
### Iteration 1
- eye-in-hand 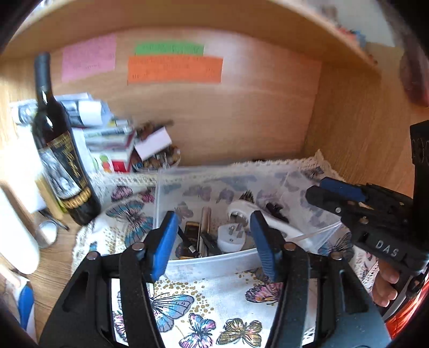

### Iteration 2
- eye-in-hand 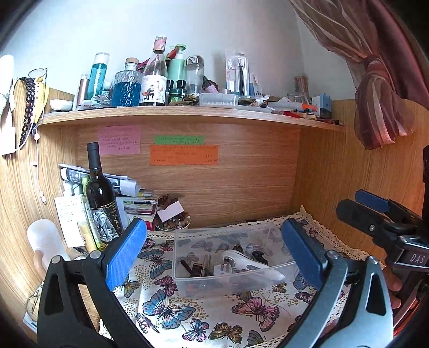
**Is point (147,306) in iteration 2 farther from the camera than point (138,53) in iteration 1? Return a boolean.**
False

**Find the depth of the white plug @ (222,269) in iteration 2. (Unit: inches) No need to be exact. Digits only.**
12

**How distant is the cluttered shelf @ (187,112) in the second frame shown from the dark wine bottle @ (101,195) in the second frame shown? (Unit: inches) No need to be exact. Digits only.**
9

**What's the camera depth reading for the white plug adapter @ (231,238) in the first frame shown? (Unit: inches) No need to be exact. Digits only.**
8

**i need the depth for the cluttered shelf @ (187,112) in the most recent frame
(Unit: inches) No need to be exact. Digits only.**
10

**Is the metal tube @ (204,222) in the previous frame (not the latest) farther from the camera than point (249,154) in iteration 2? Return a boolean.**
False

